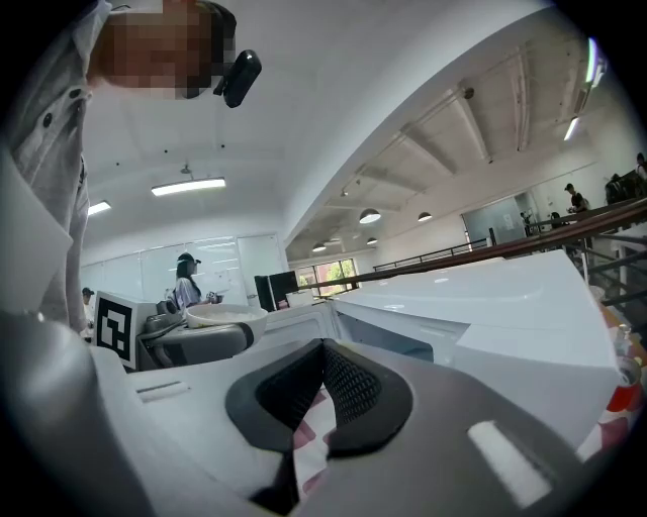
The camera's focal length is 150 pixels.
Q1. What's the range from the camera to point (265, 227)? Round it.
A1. 3.4 m

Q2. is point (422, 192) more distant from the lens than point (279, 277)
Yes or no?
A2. yes

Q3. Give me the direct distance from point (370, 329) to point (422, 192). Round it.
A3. 6.3 m

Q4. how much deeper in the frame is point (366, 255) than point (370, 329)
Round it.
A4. 5.8 m

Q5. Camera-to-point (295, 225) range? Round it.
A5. 2.8 m

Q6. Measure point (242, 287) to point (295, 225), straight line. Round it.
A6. 1.7 m

